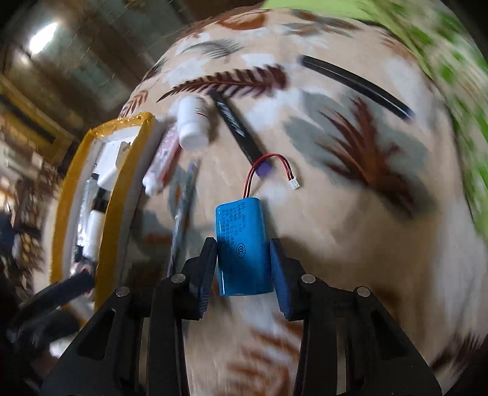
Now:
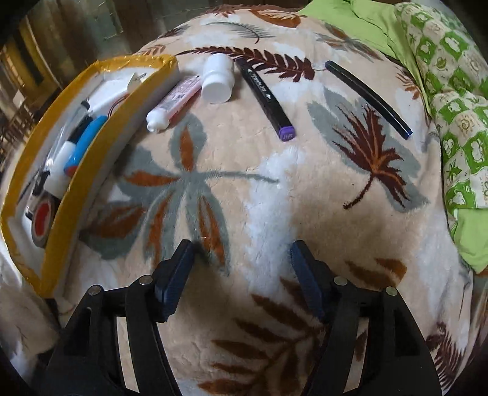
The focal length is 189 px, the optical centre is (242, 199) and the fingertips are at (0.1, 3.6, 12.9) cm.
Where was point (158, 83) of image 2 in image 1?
[144, 145]
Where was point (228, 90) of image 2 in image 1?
[204, 136]
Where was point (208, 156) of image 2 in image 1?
[200, 209]
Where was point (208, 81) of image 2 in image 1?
[183, 133]
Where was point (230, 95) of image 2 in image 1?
[207, 139]
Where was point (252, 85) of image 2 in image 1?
[225, 119]
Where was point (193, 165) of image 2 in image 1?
[190, 221]
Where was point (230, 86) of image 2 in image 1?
[204, 129]
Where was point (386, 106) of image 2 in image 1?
[376, 89]
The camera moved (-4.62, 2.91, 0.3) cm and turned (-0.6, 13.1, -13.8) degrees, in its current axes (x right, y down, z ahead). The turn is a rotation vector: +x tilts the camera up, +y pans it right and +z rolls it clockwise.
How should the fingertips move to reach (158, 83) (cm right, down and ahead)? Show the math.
Match in image 1: (144, 145)
Lens distortion: too large to triangulate
Depth ≈ 15.8 cm
Right of the camera ≈ -8.9 cm
Down from the camera ≈ -12.3 cm
Offset = (right, down, depth) - fingertips = (-8.9, -12.3, 15.8) - (0.1, 3.6, 12.9) = (-9.0, -15.9, 2.9) cm
Between the fingers? no
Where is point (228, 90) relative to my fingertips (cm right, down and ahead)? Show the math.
Match in image 1: (204, 136)
Lens distortion: large, but it mostly cancels out here
With the camera's turn undone = (204, 136) rotated by (0.6, -13.1, 13.8) degrees = (174, 116)
Shift in x = 174 - 228 = -54 px
Pixels from centre = 174 - 242 = -68 px
Depth = (focal length · move right - pixels from centre · move ahead) / shift = (189 · (-4.62) - (-68) · 0.3) / (-54) = (-873.18 - (-20.4)) / (-54) = -852.78 / (-54) = 15.8 cm
Right of the camera ≈ -1.3 cm
Down from the camera ≈ -10.3 cm
Offset = (right, down, depth) - fingertips = (-1.3, -10.3, 15.8) - (0.1, 3.6, 12.9) = (-1.4, -13.9, 2.9) cm
Between the fingers? no
